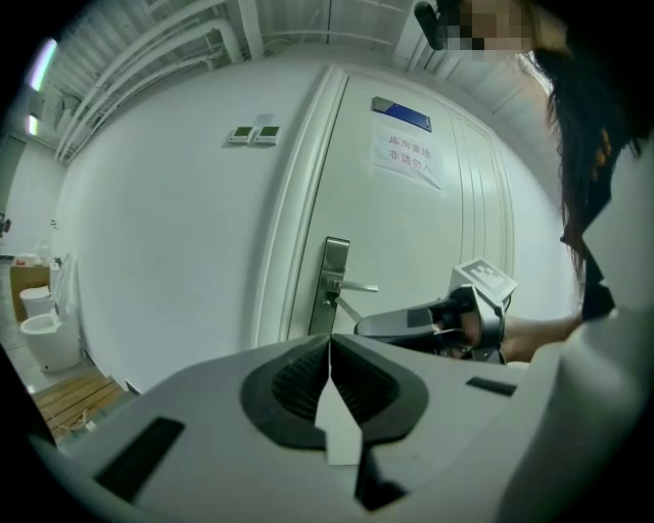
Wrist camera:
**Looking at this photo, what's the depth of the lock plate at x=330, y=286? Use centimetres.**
Roughly 43.5 centimetres.

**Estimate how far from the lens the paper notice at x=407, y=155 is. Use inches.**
Approximately 18.5 inches.

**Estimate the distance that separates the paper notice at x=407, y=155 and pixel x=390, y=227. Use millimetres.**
About 300 millimetres, straight-line.

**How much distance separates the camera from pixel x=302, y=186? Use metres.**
I'd estimate 0.440 metres.

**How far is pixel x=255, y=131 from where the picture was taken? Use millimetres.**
About 437 millimetres.

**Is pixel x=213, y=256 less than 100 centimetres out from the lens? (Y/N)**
Y

